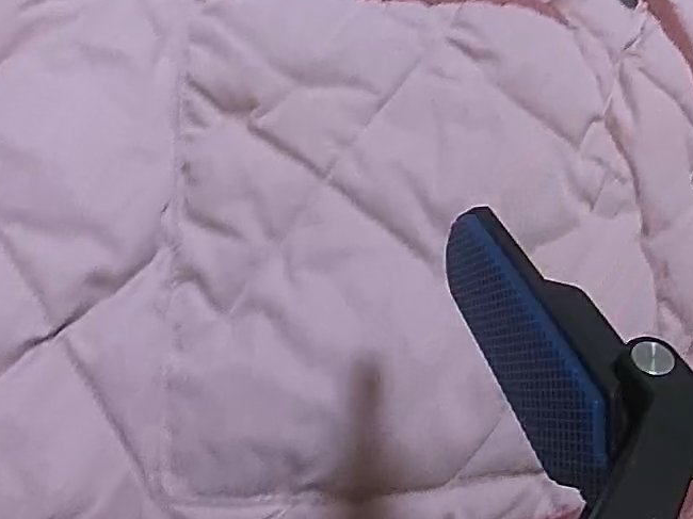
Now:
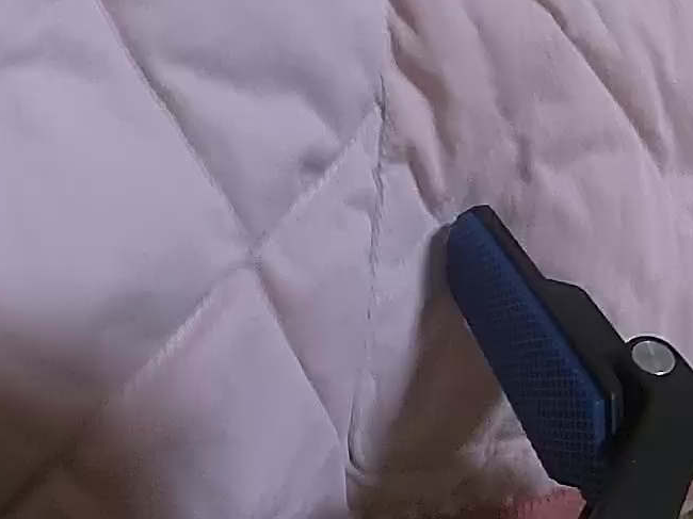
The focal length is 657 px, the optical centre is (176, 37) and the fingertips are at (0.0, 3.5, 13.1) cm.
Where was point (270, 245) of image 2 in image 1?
[72, 329]
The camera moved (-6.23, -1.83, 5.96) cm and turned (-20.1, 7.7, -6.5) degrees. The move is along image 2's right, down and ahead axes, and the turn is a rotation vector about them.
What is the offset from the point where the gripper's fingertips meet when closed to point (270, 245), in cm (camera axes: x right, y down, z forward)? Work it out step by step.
In image 1: (72, 329)
Lens distortion: large, but it mostly cancels out here
Corrected for the turn = (72, 329) rotated by (20.1, -7.7, 6.5) degrees = (-27, 69)
Shift in x = -27 − 270 = -297 px
Pixels from centre = -27 − 176 = -203 px
Depth = (focal length × move right − pixels from centre × move ahead) / shift = (657 × (-6.23) − (-203) × 5.96) / (-297) = (-4093.11 − (-1209.88)) / (-297) = -2883.23 / (-297) = 9.7 cm
Right of the camera ≈ 1.5 cm
Down from the camera ≈ 3.2 cm
From the fingertips = (right, down, depth) − fingertips = (1.5, 3.2, 9.7) − (0.0, 3.5, 13.1) = (1.5, -0.3, -3.4) cm
Is that point where the fingertips would close? maybe
